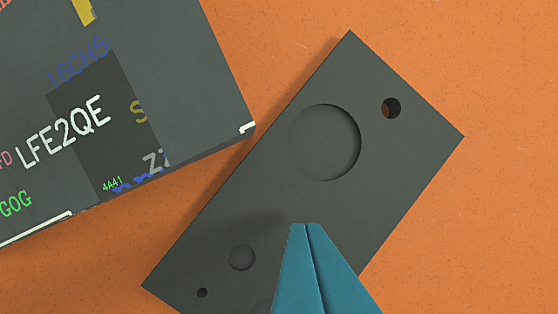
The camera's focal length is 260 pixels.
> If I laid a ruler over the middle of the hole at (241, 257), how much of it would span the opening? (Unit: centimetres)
1.5
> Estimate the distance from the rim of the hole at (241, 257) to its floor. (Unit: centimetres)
0.3
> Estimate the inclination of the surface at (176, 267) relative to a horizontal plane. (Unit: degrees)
0
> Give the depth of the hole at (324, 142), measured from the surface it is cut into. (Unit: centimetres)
0.4
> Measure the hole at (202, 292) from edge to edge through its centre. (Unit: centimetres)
0.6
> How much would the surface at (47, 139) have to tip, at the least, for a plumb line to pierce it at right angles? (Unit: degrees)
21
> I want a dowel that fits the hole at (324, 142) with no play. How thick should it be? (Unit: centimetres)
4.4
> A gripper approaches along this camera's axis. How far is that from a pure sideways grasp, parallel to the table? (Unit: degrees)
83
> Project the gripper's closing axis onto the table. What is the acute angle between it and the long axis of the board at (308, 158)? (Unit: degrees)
51
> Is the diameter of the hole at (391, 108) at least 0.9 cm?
Yes
